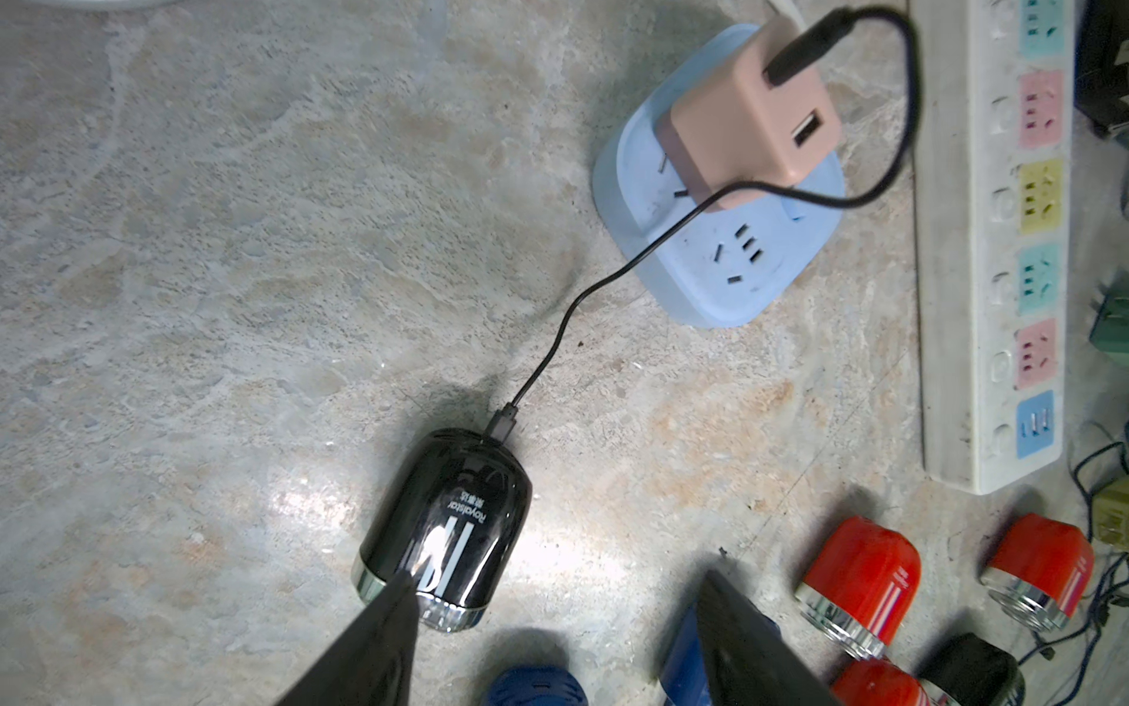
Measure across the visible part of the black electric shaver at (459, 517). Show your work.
Real size ≈ 5.2 cm
Edge pixels: (391, 488), (515, 541)
Size in pixels = √((515 − 391)² + (541 − 488)²) = 135 px
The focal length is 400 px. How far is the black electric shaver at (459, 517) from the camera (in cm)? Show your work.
Distance = focal length × real size / size in pixels = 400 × 5.2 / 135 = 15.4 cm
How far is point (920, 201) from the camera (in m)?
0.23
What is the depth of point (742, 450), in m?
0.22
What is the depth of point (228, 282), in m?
0.15
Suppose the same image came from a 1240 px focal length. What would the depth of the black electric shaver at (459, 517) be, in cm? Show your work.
Distance = focal length × real size / size in pixels = 1240 × 5.2 / 135 = 47.8 cm
